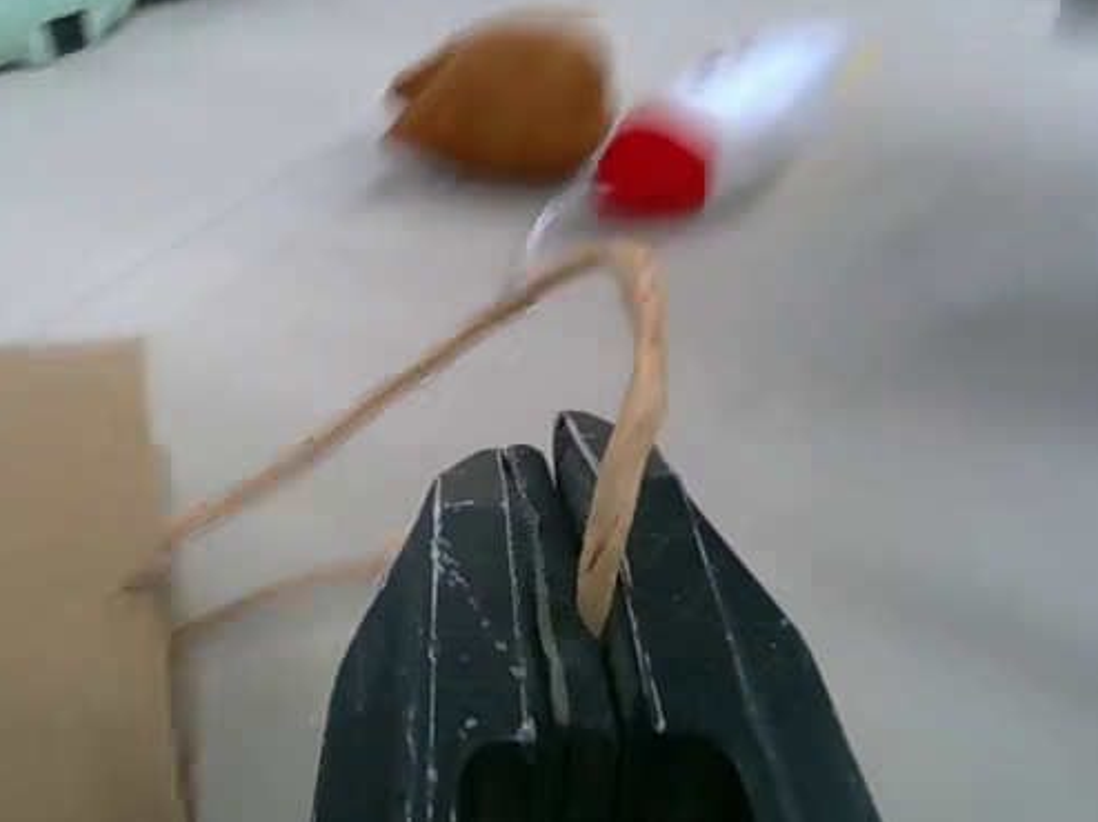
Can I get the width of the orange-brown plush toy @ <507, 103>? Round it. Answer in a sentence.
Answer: The real-world width of the orange-brown plush toy @ <507, 103> is close to 3 inches.
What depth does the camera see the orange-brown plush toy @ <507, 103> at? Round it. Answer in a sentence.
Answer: From the lens, the orange-brown plush toy @ <507, 103> is about 13 inches away.
